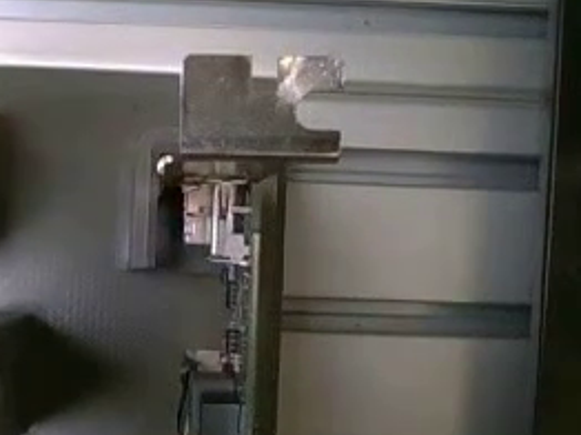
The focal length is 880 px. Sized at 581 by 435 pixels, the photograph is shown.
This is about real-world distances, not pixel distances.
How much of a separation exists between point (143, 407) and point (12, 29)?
104 mm

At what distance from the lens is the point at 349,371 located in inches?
9.22

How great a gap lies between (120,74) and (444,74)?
85mm

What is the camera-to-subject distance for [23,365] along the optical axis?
212mm

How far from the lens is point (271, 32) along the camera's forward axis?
23.7cm

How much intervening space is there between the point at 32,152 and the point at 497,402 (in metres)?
0.14

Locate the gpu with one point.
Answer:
(249, 427)

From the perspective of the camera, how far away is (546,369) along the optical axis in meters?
0.23

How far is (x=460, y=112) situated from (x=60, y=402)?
0.13 metres

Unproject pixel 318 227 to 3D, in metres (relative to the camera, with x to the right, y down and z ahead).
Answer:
(0.007, 0.003, 0.235)

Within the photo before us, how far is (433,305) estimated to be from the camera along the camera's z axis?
0.24m

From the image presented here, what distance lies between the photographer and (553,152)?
9.09 inches

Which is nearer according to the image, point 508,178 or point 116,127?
point 116,127

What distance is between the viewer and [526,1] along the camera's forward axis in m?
0.25

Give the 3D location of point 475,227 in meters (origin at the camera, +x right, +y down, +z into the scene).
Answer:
(0.048, 0.003, 0.243)

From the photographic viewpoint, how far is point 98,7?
22.9 centimetres

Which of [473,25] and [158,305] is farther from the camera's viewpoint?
[473,25]

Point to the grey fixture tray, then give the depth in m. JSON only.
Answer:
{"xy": [69, 316], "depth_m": 0.216}

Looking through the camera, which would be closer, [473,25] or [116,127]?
[116,127]
